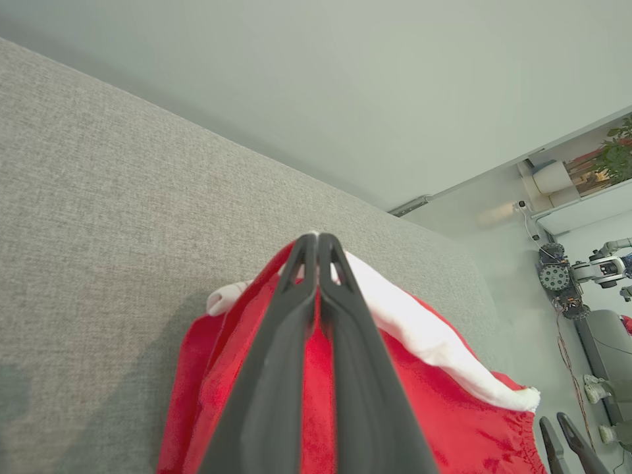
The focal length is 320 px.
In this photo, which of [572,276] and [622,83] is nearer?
[622,83]

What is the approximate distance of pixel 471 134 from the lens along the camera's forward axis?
584mm

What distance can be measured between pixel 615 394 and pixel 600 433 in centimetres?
30.5

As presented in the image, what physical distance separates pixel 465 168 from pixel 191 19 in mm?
569

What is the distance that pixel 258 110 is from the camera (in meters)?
0.49

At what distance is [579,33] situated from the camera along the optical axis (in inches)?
16.20

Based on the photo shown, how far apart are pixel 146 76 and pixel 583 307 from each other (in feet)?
10.23

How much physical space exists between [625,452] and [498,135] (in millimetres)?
2997

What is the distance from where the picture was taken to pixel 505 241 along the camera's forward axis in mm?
2176

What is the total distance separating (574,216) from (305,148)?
3.12 m

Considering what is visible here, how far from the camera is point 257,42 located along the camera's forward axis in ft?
1.30

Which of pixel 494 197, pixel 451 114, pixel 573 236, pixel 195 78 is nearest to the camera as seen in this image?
pixel 195 78

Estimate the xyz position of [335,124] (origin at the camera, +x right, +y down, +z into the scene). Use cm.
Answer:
(3.3, -19.0, 53.9)

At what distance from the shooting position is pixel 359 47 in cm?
41.7

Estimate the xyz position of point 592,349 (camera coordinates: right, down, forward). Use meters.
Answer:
(2.096, 0.854, 2.440)

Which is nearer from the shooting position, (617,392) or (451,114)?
(451,114)

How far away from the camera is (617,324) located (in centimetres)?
241.0

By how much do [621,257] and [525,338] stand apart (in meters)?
1.12

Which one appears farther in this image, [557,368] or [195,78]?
[557,368]

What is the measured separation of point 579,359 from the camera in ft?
7.67

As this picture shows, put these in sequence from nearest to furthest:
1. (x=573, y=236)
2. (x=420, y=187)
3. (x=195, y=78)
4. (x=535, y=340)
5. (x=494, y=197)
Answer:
1. (x=195, y=78)
2. (x=420, y=187)
3. (x=535, y=340)
4. (x=494, y=197)
5. (x=573, y=236)

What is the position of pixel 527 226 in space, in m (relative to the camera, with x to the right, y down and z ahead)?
(1.791, -0.092, 2.741)

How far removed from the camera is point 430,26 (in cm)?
39.8
